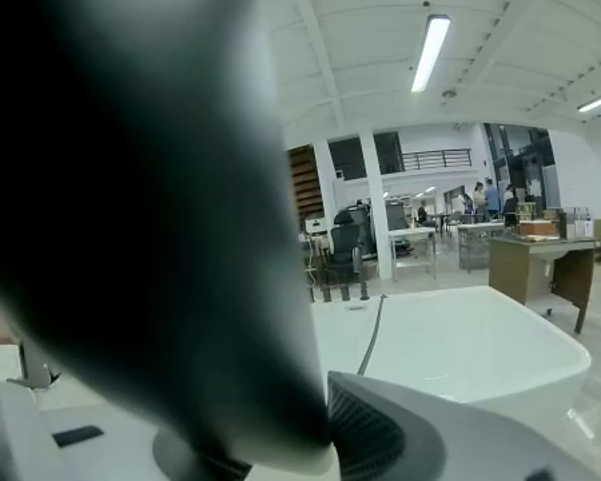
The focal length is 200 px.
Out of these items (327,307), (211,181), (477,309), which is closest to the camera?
(211,181)

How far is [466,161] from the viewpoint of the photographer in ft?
14.627

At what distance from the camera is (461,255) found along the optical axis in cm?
312.4

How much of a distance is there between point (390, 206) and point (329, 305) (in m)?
3.254

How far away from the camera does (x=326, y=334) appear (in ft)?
2.569

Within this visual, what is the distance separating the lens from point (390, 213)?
12.181 feet

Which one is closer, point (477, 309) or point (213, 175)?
point (213, 175)

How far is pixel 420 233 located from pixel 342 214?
1340mm

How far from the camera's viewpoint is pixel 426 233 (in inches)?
118.80

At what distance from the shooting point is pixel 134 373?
0.054 m

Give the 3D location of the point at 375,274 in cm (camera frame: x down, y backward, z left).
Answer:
(61.1, -361.1, -141.7)

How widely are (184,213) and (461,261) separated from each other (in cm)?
430.3

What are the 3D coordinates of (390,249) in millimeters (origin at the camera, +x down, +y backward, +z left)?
(121, -3373, -1573)

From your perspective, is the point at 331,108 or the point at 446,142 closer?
the point at 331,108

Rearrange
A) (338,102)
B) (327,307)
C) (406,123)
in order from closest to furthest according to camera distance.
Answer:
(327,307)
(338,102)
(406,123)

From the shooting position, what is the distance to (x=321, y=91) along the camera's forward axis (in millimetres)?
2689

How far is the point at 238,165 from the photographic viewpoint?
7.4 centimetres

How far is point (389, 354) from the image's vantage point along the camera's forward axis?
1.874 feet

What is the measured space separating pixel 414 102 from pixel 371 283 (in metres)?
3.187

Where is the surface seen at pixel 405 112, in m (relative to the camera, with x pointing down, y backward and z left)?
(-2.316, -3.160, -1.820)

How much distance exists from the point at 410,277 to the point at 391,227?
1.008 meters

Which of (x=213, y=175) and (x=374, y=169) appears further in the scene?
(x=374, y=169)

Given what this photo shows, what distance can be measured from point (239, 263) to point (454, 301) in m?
1.114
